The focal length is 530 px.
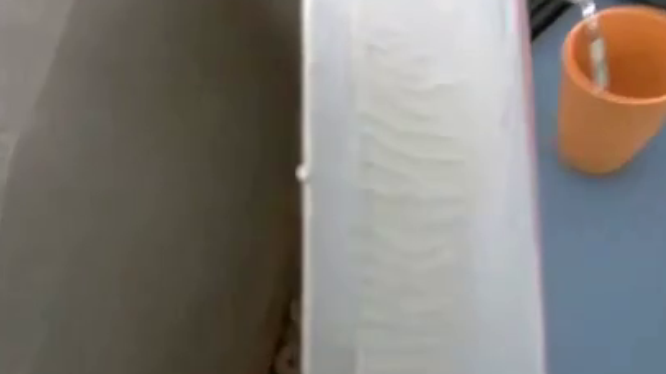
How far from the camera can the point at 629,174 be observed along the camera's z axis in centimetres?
40.3

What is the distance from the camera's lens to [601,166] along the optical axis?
39.6cm

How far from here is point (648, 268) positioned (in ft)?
1.190

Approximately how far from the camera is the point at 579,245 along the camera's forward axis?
0.381 m

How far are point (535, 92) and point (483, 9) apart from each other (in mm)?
431

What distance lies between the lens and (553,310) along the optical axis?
0.361 metres

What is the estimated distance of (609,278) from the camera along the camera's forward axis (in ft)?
1.196

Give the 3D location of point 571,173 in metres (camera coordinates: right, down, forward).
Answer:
(0.188, -0.011, 0.413)

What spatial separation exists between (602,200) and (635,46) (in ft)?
0.367

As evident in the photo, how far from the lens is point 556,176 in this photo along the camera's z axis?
0.413 meters

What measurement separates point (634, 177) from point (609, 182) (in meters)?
0.019

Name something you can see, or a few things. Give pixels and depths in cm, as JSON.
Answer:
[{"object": "orange cup", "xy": [625, 84], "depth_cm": 37.1}]

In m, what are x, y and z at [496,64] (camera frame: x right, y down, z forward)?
(0.018, -0.013, 0.059)

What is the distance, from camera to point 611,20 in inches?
13.90
